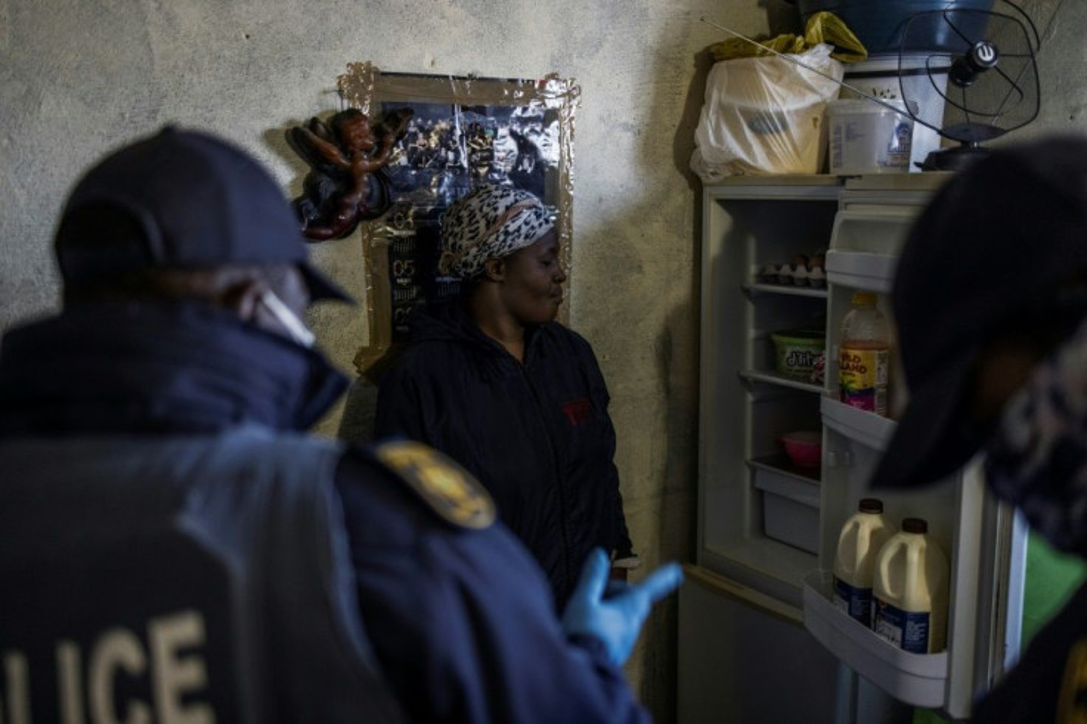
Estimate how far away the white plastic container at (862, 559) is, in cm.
203.5
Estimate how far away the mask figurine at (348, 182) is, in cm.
223.8
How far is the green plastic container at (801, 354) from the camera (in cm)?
266.0
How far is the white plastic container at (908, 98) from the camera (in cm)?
249.8
